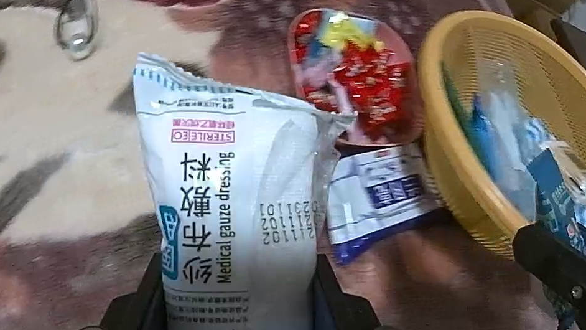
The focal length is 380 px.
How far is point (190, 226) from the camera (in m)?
0.097
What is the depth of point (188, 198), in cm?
9.7
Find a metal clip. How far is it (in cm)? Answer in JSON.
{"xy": [77, 27], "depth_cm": 32.8}
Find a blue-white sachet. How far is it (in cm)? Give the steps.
Position in the image: (377, 202)
Opposite edges: (355, 153), (389, 236)
Apparent size = sqrt((389 - 355)^2 + (236 - 153)^2) = 90 px
Physical size ≈ 7.3 cm
Depth = focal length * physical size / apparent size = 380 * 7.3 / 90 = 30.8 cm
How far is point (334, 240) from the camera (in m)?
0.286
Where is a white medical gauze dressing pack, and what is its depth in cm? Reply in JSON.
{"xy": [234, 202], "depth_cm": 9.8}
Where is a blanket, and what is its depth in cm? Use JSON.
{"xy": [60, 152], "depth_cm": 28.9}
